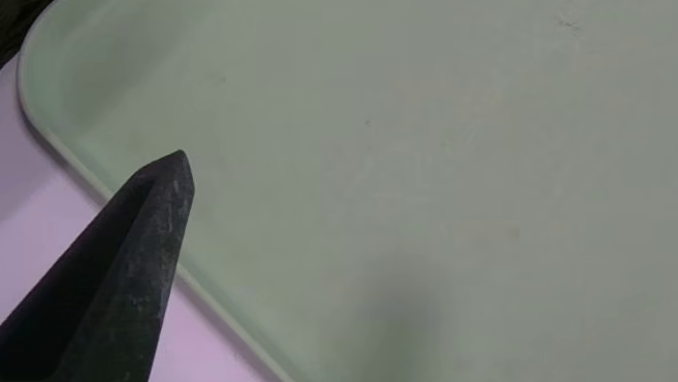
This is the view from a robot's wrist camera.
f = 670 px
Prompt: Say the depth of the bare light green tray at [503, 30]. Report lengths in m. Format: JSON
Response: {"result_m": 0.242}

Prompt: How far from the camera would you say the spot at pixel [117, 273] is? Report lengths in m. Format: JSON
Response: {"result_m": 0.092}

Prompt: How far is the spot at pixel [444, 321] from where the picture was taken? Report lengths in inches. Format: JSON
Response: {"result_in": 8.6}

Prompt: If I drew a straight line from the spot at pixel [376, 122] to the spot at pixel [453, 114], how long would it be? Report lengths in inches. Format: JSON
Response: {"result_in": 1.1}

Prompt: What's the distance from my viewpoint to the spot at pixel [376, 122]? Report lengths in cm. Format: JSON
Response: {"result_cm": 23.9}

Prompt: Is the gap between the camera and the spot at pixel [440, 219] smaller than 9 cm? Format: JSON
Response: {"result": false}

